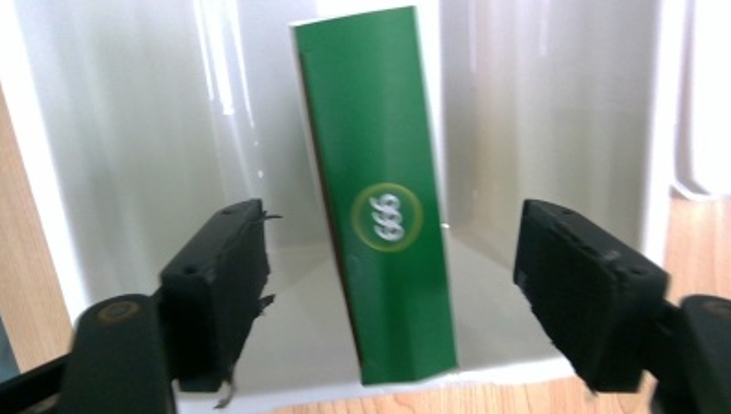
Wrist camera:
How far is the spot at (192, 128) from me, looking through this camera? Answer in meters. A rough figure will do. 0.22 m.
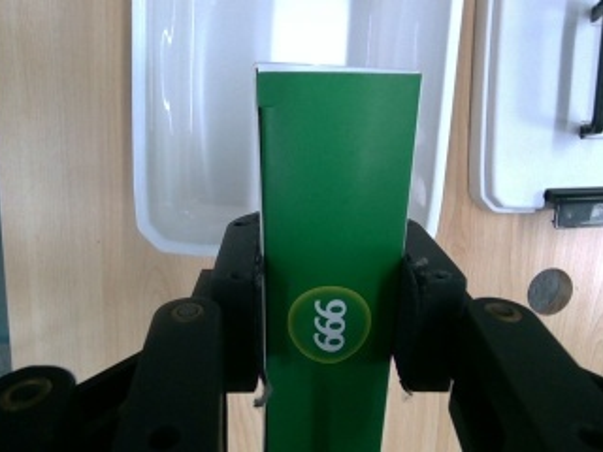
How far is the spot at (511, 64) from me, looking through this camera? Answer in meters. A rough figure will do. 0.34 m.
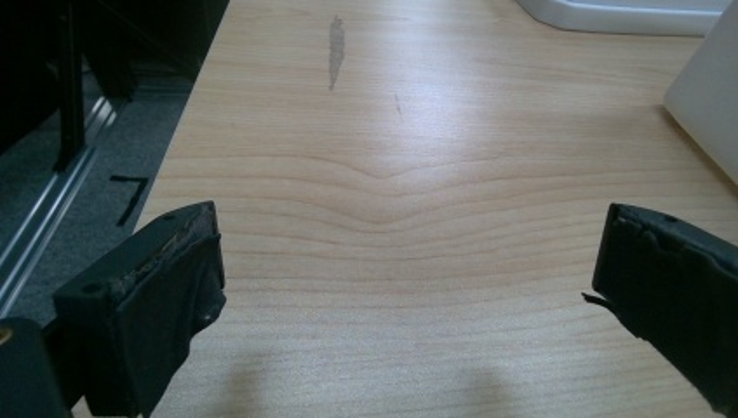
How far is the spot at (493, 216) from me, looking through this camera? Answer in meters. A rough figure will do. 0.16 m.
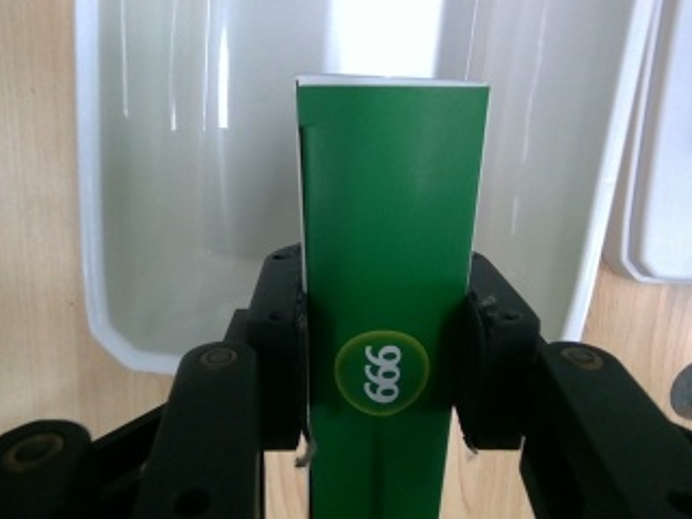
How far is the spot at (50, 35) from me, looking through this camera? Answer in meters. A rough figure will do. 0.25 m.
